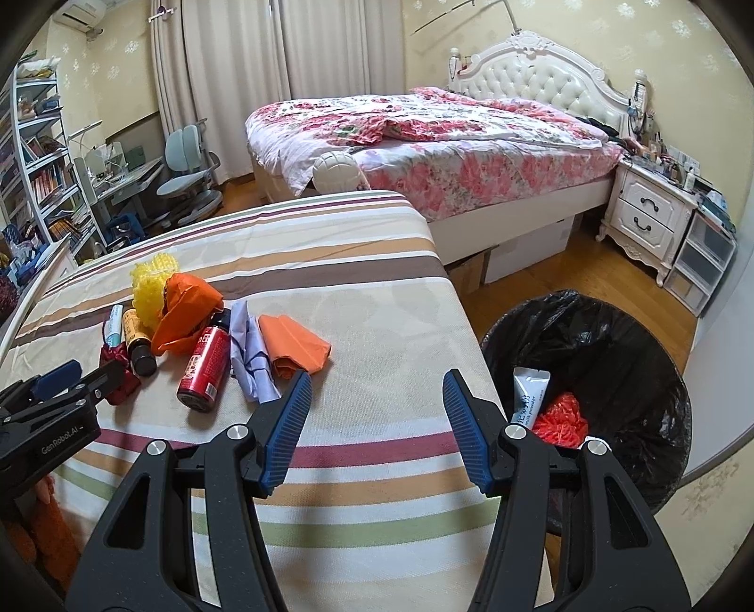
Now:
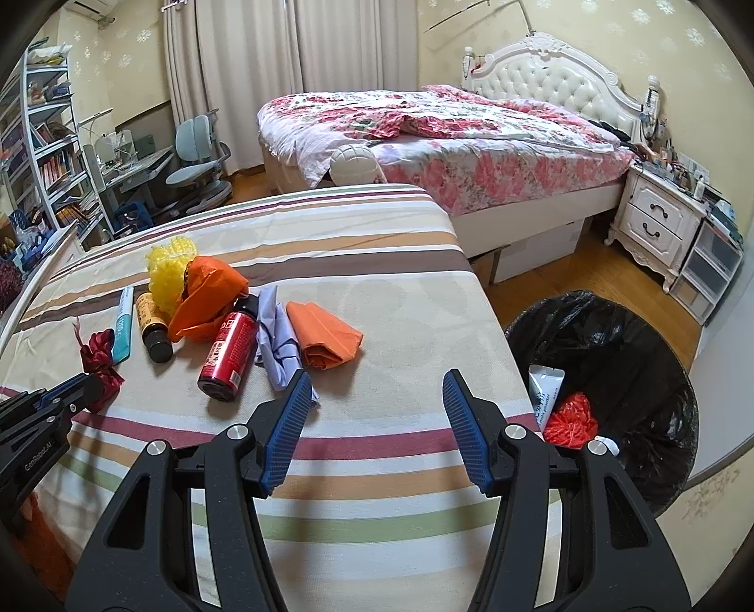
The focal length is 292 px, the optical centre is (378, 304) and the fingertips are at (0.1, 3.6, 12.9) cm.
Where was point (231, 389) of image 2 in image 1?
[207, 401]
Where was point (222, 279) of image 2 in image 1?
[197, 295]
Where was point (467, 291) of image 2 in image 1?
[439, 298]
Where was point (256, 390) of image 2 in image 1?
[231, 401]
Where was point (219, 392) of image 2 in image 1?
[197, 404]
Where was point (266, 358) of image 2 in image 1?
[237, 371]
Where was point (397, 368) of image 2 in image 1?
[365, 378]
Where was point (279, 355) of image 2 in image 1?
[251, 367]
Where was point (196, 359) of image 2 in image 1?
[178, 372]
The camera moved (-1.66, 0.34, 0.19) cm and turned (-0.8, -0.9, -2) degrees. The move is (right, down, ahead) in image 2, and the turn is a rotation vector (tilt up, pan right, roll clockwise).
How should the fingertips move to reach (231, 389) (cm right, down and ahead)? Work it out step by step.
Match in image 1: (207, 401)
Lens distortion: too large to triangulate
Estimated depth ~ 13.5 cm
Right of the camera ~ -7.7 cm
Down from the camera ~ 4.5 cm
Offset = (right, down, depth) - fingertips = (-7.7, 4.5, 13.5) - (0.1, 3.6, 12.9) = (-7.8, 0.9, 0.6) cm
If I closed now, would that point be between the fingertips? no
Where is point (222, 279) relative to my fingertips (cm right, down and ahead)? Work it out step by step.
Match in image 1: (197, 295)
Lens distortion: too large to triangulate
Estimated depth ~ 15.8 cm
Right of the camera ~ -9.4 cm
Down from the camera ~ -1.5 cm
Offset = (right, down, depth) - fingertips = (-9.4, -1.5, 15.8) - (0.1, 3.6, 12.9) = (-9.5, -5.1, 2.9) cm
If I closed now, would that point be between the fingertips? no
